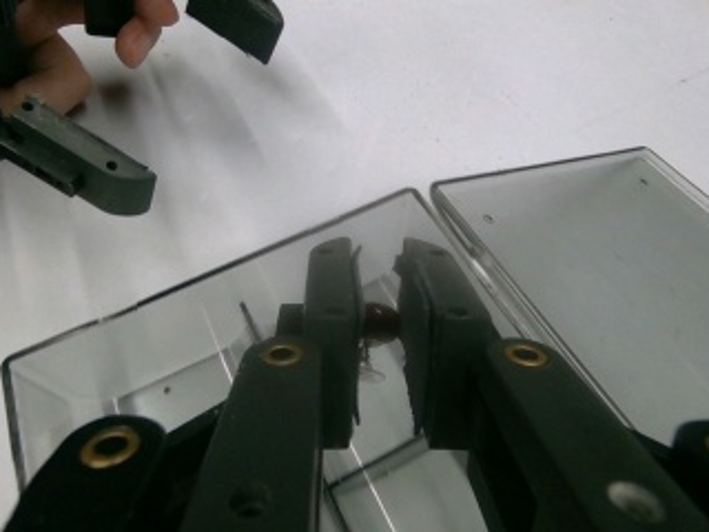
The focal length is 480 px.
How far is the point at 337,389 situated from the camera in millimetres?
73

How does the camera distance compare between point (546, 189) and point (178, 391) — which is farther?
point (546, 189)

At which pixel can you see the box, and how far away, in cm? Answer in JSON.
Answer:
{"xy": [189, 304], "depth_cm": 14.4}

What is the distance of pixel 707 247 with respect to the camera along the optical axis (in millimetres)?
189

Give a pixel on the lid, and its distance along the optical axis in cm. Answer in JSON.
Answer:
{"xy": [643, 267], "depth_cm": 18.4}

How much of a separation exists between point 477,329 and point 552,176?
0.158 m

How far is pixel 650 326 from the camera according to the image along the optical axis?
171 millimetres

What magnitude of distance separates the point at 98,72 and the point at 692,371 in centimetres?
29.4

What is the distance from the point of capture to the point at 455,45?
25.7cm

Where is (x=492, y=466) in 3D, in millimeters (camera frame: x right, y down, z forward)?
(19, 28, 67)

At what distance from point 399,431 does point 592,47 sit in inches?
8.87

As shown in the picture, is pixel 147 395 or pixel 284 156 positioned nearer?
pixel 147 395

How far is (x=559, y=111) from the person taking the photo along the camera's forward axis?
9.02 inches

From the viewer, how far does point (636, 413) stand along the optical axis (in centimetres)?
15.5

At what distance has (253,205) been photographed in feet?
0.654

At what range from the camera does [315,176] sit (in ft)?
0.681

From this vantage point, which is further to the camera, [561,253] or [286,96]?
[286,96]

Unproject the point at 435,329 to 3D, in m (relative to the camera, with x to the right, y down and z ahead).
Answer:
(0.012, 0.010, 0.074)

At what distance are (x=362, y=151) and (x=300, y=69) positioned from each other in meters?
0.066
